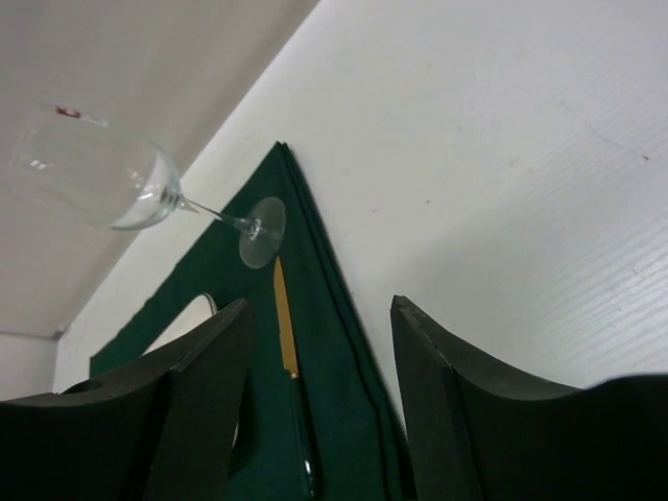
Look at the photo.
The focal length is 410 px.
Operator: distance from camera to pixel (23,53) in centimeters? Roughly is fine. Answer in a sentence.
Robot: Pixel (23,53) sits about 44 cm away.
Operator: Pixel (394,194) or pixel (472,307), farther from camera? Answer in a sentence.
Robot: I think pixel (394,194).
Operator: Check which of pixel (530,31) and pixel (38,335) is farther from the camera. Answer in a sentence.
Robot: It's pixel (38,335).
